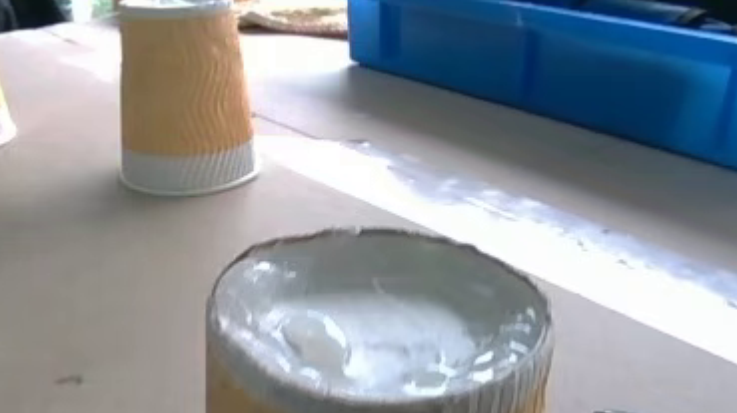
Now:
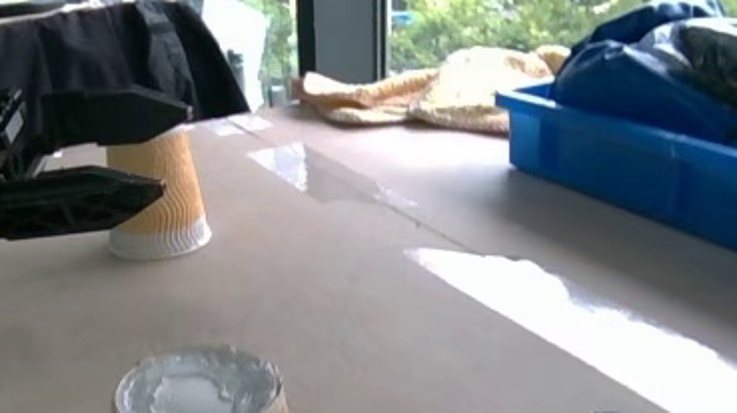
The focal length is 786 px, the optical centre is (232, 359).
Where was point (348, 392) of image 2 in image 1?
[174, 276]
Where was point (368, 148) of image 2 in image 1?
hidden
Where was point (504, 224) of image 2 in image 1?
[348, 113]
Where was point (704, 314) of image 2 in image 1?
[563, 183]
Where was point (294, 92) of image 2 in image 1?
[118, 4]
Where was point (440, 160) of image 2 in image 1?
[277, 61]
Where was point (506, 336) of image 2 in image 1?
[355, 212]
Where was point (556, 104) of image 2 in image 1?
out of view
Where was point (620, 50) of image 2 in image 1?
out of view
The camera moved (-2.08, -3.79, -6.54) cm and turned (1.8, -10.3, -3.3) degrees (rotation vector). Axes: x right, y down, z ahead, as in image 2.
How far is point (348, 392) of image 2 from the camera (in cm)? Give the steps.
Same point in image 1: (174, 276)
Lens distortion: small
With the camera's turn undone = (174, 276) rotated by (-1.8, 10.3, 3.3) degrees = (320, 302)
Disparity in y = 302 − 392 = -90 px
Pixels from centre = 302 − 359 = -57 px
Depth = (focal length × move down − pixels from centre × move ahead) ÷ disparity = (786 × (-3.79) − (-57) × (-6.54)) ÷ (-90) = (-2978.94 − 372.78) ÷ (-90) = -3351.72 ÷ (-90) = 37.2 cm
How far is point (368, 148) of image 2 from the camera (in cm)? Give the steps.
Same point in image 1: hidden, so can't triangulate
Estimated depth ≈ 69.3 cm
